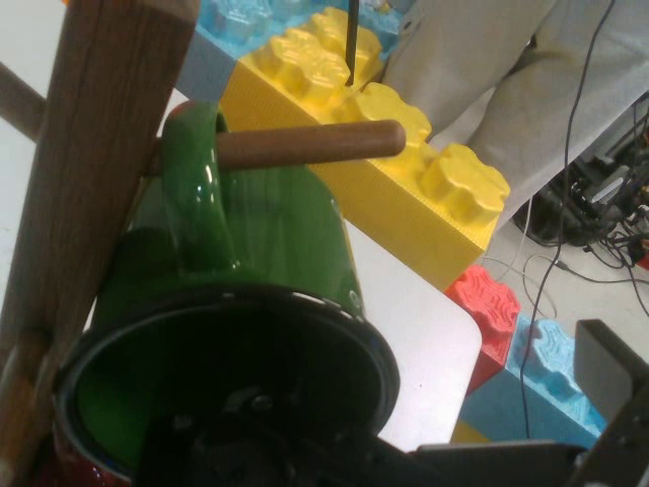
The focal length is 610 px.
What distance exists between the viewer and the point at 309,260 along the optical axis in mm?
158

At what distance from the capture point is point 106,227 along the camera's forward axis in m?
0.149

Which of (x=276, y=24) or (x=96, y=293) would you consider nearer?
(x=96, y=293)

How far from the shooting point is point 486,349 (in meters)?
0.941

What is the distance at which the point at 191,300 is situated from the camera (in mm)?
131

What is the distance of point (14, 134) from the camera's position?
0.469 m

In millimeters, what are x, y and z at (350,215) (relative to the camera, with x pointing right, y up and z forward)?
(36, 40, 905)

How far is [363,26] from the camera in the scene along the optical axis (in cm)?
106.3

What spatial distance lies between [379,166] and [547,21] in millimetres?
281

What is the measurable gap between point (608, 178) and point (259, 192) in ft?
5.986

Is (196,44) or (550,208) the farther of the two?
(550,208)

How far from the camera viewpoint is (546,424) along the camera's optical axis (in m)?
0.956

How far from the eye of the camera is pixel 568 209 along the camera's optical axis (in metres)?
1.782

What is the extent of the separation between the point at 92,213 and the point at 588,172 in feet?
6.181

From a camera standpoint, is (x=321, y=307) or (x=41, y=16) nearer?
(x=321, y=307)

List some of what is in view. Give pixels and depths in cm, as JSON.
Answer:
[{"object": "glossy green enamel mug", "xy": [254, 263], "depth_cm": 14.5}, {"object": "brown wooden mug tree", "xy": [85, 172], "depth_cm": 13.6}]

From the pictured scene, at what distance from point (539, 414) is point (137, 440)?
2.923 feet

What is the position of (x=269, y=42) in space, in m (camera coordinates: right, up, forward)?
(-0.079, 0.281, 0.863)
